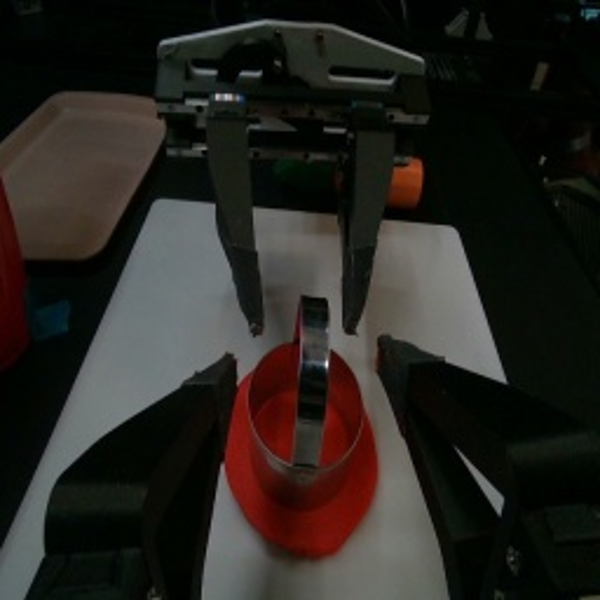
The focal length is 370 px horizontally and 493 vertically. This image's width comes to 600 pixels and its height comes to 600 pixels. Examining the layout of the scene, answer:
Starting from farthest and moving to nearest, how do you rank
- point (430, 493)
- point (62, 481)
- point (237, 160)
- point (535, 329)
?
point (535, 329) > point (237, 160) > point (430, 493) > point (62, 481)

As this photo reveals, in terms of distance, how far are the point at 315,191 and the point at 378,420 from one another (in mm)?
185

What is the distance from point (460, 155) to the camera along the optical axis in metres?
0.420

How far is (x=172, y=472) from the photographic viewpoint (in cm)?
8.3

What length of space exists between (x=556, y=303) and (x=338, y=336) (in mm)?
183

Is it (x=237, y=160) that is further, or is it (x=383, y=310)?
(x=383, y=310)

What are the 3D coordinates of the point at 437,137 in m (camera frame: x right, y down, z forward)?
(0.164, -0.153, 0.443)

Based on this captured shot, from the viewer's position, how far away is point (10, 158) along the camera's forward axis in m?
0.352

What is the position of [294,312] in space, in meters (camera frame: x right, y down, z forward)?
(-0.006, 0.004, 0.269)

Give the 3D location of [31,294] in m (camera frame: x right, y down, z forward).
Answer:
(-0.195, -0.006, 0.261)

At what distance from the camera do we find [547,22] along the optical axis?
507 millimetres

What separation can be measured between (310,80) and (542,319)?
8.93 inches

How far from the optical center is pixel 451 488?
0.356 feet

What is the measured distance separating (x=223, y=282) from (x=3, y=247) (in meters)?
0.133

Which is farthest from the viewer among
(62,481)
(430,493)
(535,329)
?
(535,329)

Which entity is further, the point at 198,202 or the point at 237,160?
the point at 198,202

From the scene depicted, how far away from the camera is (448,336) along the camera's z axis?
26.6 centimetres

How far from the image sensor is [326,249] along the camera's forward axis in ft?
1.015

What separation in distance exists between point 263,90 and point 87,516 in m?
0.155

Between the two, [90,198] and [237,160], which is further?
[90,198]

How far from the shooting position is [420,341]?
0.859 ft

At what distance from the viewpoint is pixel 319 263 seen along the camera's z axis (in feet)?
0.983

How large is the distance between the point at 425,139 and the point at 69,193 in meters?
0.382
